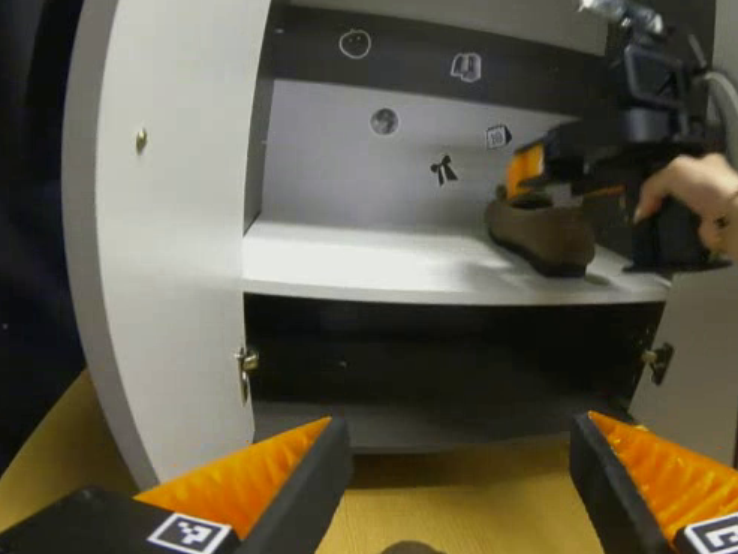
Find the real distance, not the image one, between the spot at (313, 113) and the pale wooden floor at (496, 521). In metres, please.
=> 0.662
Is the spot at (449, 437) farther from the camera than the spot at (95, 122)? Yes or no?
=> Yes.
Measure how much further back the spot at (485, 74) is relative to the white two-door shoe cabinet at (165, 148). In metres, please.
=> 0.418
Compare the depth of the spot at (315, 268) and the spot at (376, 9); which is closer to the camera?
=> spot at (315, 268)
